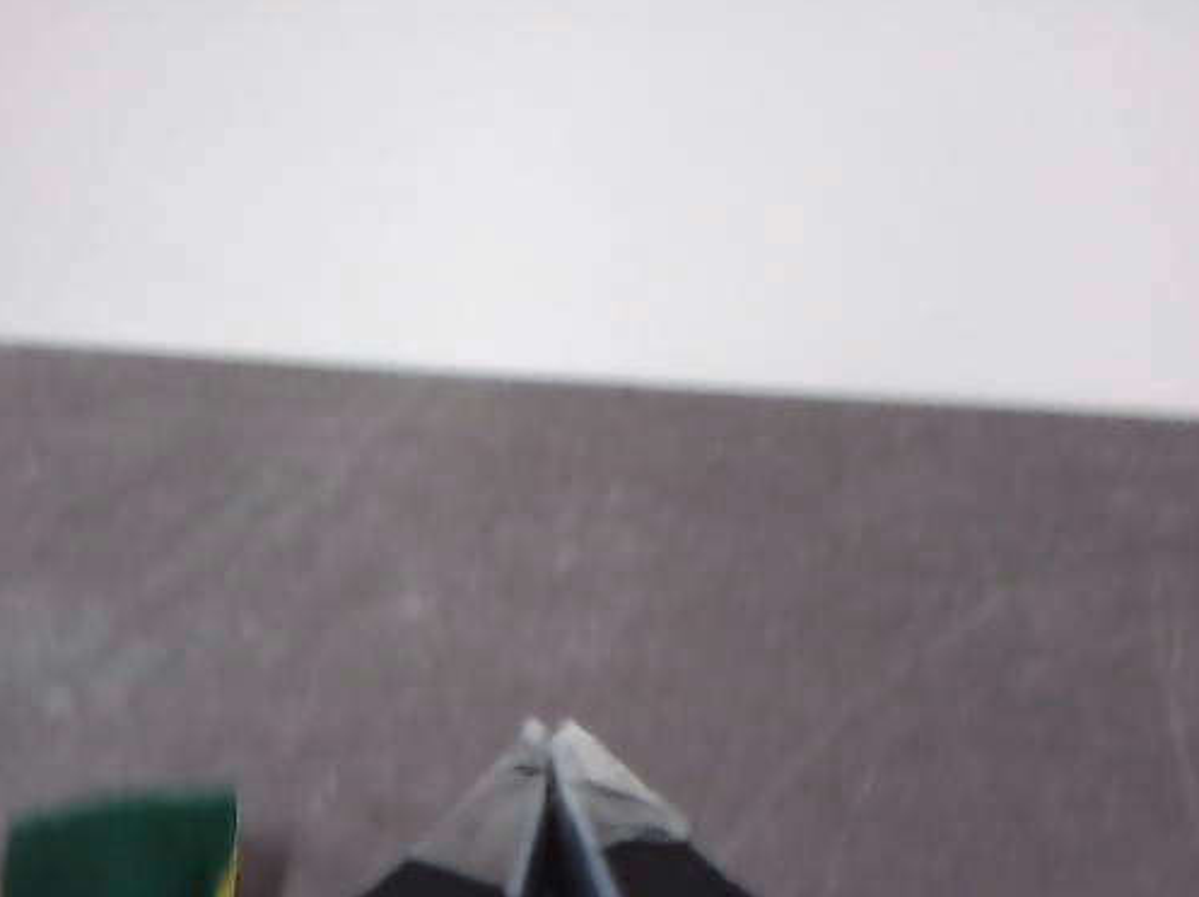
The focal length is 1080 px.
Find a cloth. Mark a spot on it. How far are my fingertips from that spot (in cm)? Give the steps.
Where the fingertips would meet: at (551, 758), depth ≈ 13.4 cm
Cloth: at (126, 878), depth ≈ 32.3 cm
Ahead = object depth - fingertip depth = 32.3 - 13.4 = 18.9 cm
Right of the fingertips ≈ -12.6 cm
Down from the fingertips ≈ 7.2 cm
Total distance = sqrt(ahead^2 + right^2 + down^2) = sqrt(18.9^2 + (-12.6)^2 + 7.2^2) = 23.8 cm
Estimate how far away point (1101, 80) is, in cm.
66.7
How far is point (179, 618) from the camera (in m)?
0.51
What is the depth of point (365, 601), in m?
0.53
